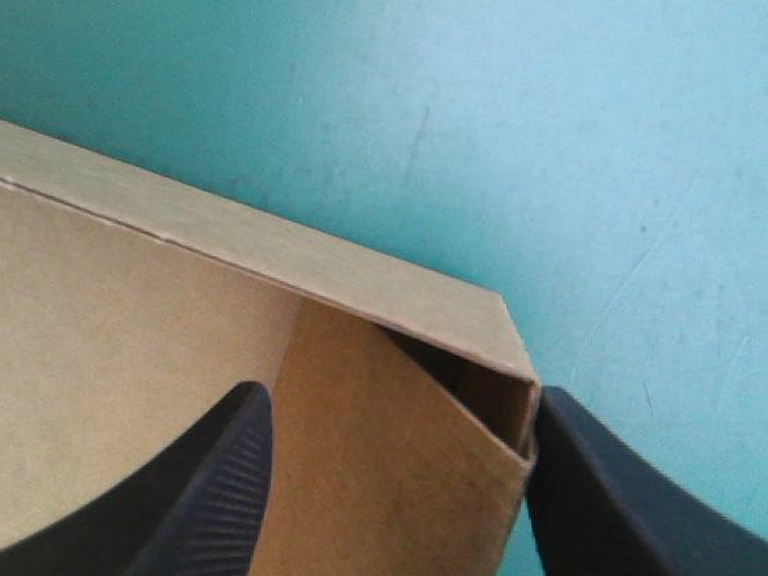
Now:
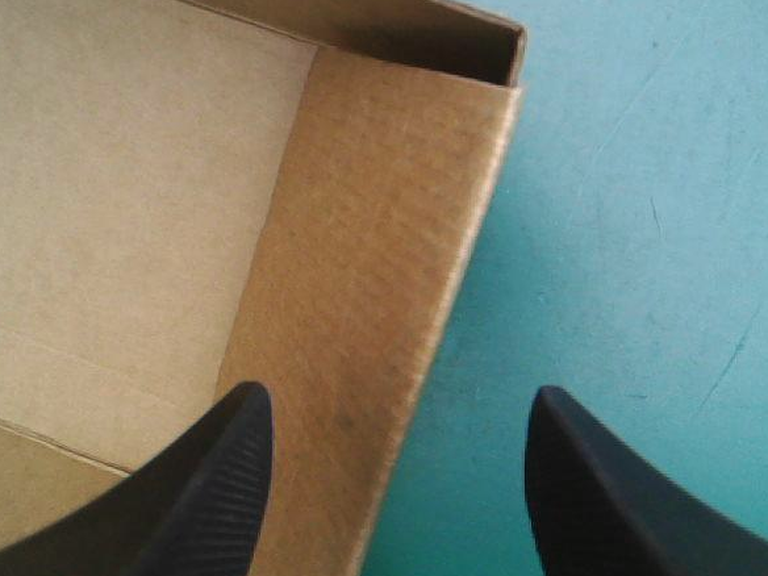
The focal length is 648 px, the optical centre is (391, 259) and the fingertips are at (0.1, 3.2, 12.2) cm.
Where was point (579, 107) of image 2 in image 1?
[568, 289]
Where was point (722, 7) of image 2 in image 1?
[709, 194]
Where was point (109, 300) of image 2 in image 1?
[87, 490]
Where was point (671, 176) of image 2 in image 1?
[663, 360]
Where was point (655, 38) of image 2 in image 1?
[643, 223]
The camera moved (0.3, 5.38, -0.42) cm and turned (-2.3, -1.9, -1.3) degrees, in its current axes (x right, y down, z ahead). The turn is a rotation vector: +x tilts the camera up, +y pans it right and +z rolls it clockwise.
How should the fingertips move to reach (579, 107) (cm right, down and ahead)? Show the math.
Match in image 1: (568, 289)
Lens distortion: small
With the camera's turn undone = (568, 289) rotated by (2.3, 1.9, 1.3) degrees = (591, 267)
Shift in y = 267 - 107 = 160 px
Pixels from centre = 267 - 259 = 8 px
Depth = (focal length * move down - pixels from centre * move ahead) / shift = (648 * 5.38 - 8 * (-0.42)) / 160 = (3486.24 - (-3.36)) / 160 = 3489.6 / 160 = 21.8 cm
Right of the camera = (x - centre x) * depth / focal length = (579 - 391) * 21.8 / 648 = 6.3 cm
Down from the camera = (y - centre y) * depth / focal length = (107 - 259) * 21.8 / 648 = -5.1 cm
Offset = (right, down, depth) - fingertips = (6.3, -5.1, 21.8) - (0.1, 3.2, 12.2) = (6.2, -8.3, 9.6) cm
Is that point where the fingertips would close? no
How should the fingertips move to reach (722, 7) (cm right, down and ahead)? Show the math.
Match in image 1: (709, 194)
Lens distortion: small
With the camera's turn undone = (709, 194) rotated by (2.3, 1.9, 1.3) degrees = (739, 174)
Shift in y = 174 - 7 = 167 px
Pixels from centre = 174 - 259 = -85 px
Depth = (focal length * move down - pixels from centre * move ahead) / shift = (648 * 5.38 - (-85) * (-0.42)) / 167 = (3486.24 - 35.7) / 167 = 3450.54 / 167 = 20.7 cm
Right of the camera: about 10.4 cm
Down from the camera: about -8.0 cm
Offset = (right, down, depth) - fingertips = (10.4, -8.0, 20.7) - (0.1, 3.2, 12.2) = (10.3, -11.2, 8.5) cm
Is that point where the fingertips would close? no
